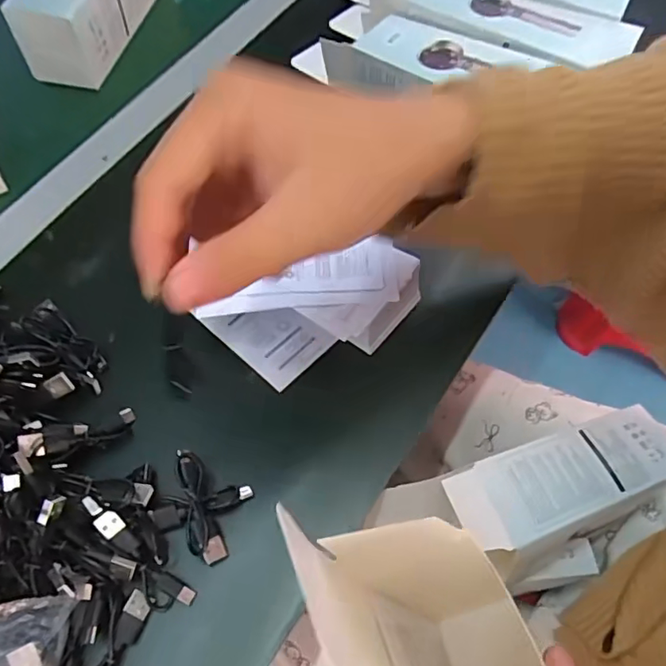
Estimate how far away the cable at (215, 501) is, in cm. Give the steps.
Edge pixels: (194, 453), (195, 556)
True span ≈ 5.7 cm
Apparent span = √((195 - 194)² + (556 - 453)²) = 103 px
Focal length ≈ 550 px
Distance from the camera = focal length × true span / apparent span = 550 × 5.7 / 103 = 30.4 cm
